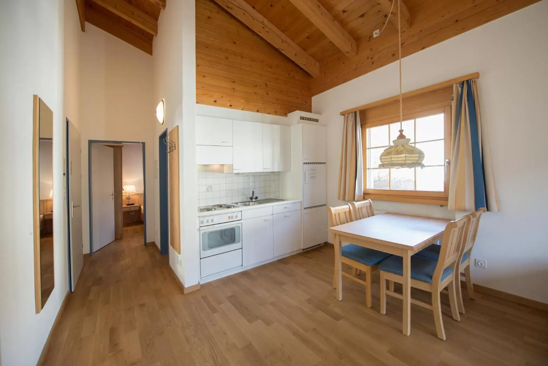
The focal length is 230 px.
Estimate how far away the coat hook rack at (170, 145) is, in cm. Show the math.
Opposite edges: (167, 137), (171, 152)
Actual size ≈ 20.4 cm
Apparent size = √((171 - 167)² + (152 - 137)²) = 16 px
Depth = focal length · actual size / apparent size = 230 · 20.4 / 16 = 293.2 cm
